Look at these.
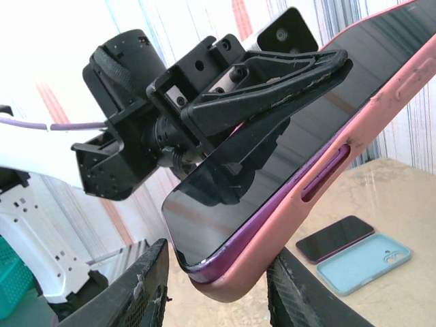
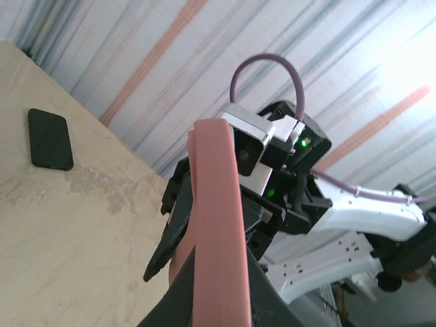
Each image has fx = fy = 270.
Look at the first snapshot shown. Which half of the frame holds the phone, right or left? right
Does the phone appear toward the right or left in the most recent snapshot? left
